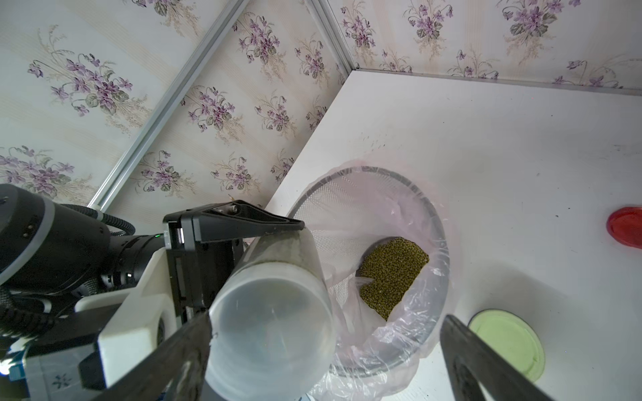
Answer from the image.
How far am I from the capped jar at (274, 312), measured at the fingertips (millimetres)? About 27 millimeters.
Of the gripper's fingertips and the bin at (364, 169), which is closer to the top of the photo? The bin at (364, 169).
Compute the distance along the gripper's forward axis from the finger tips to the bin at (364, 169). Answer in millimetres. About 225 millimeters.
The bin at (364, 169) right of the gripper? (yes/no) Yes.
